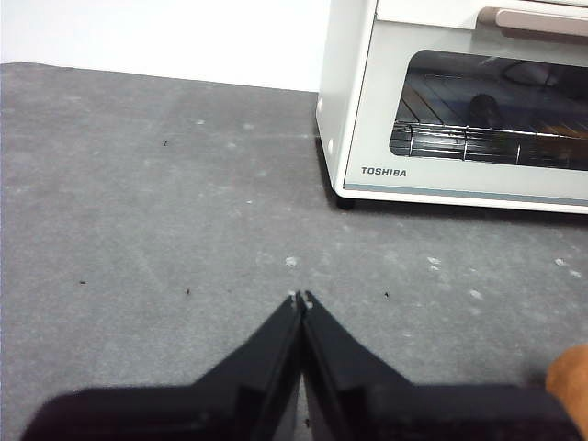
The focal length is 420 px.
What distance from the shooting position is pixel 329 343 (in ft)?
0.31

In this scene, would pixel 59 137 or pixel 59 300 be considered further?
pixel 59 137

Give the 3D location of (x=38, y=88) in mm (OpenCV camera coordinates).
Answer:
(-379, -191, 605)

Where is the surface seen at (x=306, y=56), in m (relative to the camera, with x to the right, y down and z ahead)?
(0.009, -0.276, 0.700)

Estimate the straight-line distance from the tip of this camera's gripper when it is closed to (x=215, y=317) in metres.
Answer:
0.17

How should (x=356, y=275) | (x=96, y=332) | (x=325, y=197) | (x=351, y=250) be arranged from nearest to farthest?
(x=96, y=332)
(x=356, y=275)
(x=351, y=250)
(x=325, y=197)

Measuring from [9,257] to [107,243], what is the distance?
66 millimetres

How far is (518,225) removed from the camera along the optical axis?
1.384 ft

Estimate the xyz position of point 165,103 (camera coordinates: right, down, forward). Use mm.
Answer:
(-196, -171, 609)

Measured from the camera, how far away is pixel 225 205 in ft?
1.31

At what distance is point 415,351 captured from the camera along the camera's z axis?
27.5cm

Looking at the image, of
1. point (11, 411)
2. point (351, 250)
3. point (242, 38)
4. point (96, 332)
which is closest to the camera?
point (11, 411)

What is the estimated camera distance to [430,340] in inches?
11.17

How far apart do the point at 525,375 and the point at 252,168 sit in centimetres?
32.3

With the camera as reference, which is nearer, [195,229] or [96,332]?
[96,332]

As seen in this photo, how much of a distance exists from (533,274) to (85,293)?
0.35 metres

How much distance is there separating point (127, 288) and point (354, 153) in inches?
8.29

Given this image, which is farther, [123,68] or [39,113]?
[123,68]

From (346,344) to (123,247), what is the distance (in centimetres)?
28.0

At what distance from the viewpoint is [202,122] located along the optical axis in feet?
1.86

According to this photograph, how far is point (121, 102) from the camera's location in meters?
0.59

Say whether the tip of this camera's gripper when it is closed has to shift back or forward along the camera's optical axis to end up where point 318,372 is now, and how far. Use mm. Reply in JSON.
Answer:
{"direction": "back", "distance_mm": 33}

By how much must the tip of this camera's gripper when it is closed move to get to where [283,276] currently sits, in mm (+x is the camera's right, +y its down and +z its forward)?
(-15, 13, 200)

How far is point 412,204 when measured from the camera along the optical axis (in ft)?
1.43

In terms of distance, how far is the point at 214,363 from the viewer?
25.1 centimetres

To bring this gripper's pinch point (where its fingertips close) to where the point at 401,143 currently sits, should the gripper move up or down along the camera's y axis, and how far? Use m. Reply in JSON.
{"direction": "up", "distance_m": 0.096}

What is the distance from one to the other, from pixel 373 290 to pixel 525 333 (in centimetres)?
10.9
